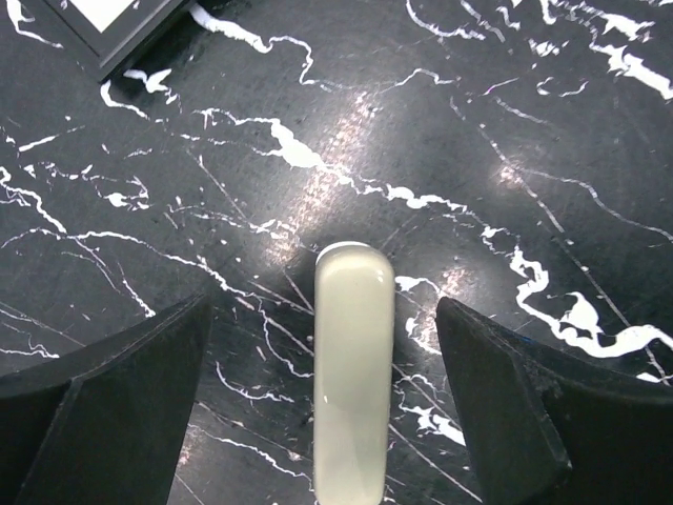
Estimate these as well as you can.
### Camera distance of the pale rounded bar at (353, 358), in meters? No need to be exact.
0.14

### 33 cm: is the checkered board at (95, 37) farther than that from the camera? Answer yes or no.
No.

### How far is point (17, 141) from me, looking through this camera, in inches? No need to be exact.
7

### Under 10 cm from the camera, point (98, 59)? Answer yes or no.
No.

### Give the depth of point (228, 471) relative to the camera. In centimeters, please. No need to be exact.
19

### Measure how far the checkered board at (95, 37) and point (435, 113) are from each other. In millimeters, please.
148

